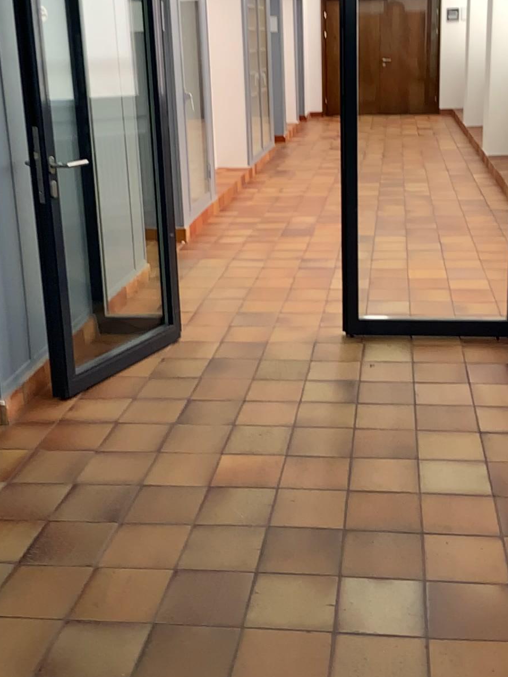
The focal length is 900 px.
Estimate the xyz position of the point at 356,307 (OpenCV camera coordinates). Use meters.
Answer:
(0.55, -0.17, 4.76)

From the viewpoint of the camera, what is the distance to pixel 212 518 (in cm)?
299

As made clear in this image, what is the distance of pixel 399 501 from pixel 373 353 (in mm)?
1349

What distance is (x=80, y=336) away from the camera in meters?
4.45

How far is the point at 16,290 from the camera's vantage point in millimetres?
3849

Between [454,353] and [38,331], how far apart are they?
1.92 m

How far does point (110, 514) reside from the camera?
305 centimetres

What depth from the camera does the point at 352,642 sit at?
2.40m

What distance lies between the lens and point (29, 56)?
361 centimetres

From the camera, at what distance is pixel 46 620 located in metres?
2.54

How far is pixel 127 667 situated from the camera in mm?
2352

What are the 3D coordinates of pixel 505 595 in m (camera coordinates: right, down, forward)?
(0.70, 0.71, 2.55)

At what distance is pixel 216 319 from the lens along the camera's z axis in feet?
15.9

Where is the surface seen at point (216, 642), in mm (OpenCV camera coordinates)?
(-95, 785, 2426)
